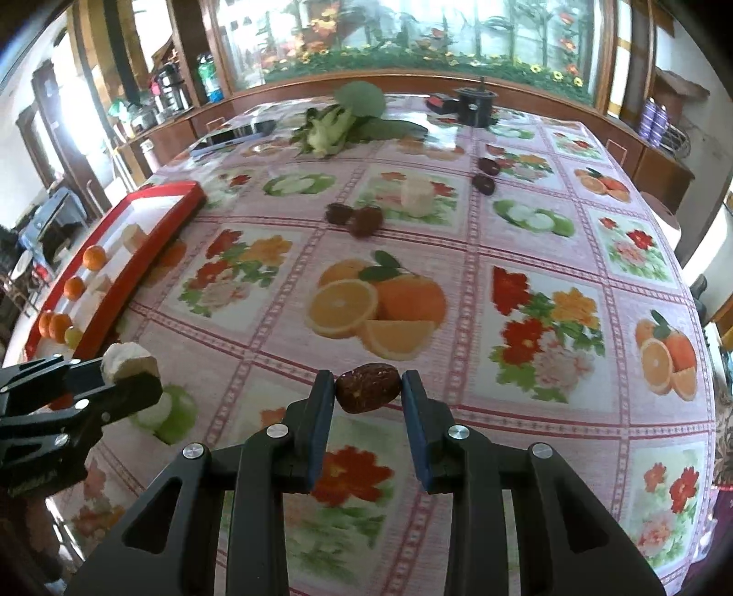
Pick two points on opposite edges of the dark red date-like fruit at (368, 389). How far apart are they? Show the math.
Actual span ≈ 2.0 cm
Edges: (361, 365), (375, 409)
Span in pixels = √((375 − 361)² + (409 − 365)²) = 46 px
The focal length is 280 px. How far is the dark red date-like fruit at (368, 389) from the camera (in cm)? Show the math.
Distance = focal length × actual span ÷ span in pixels = 280 × 2.0 ÷ 46 = 12.2 cm
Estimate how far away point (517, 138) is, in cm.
32.6
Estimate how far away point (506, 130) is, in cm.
34.4
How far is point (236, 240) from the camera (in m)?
0.233
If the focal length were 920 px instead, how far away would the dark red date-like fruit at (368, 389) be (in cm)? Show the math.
Distance = focal length × actual span ÷ span in pixels = 920 × 2.0 ÷ 46 = 40.0 cm
